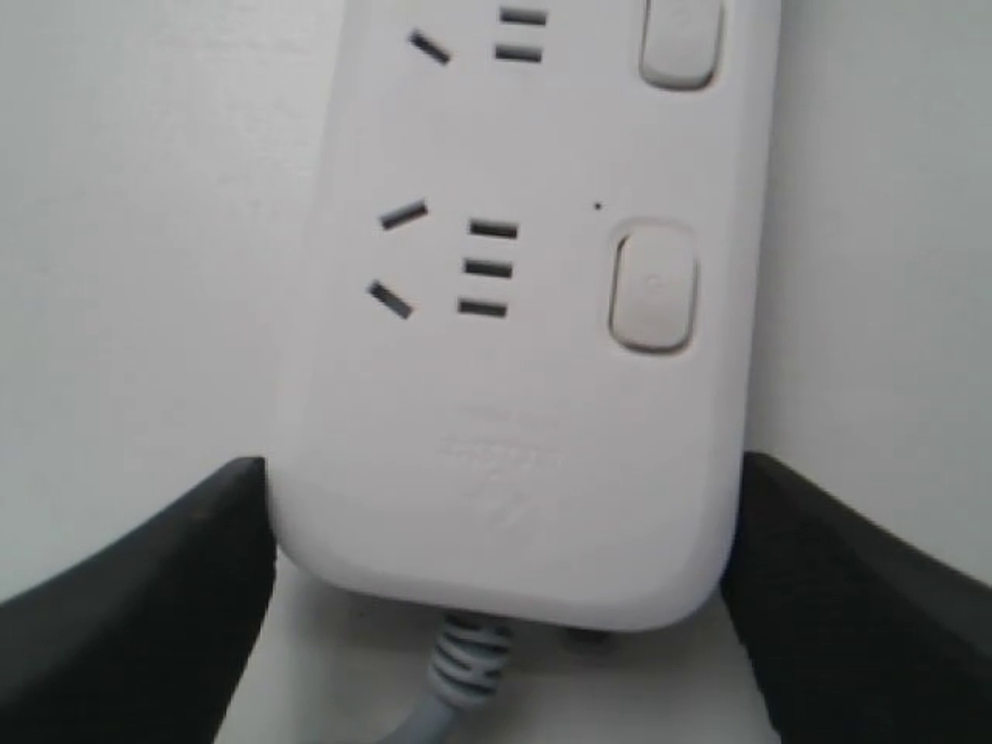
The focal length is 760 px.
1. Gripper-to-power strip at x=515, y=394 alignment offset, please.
0.2 centimetres to the right; 2.6 centimetres up
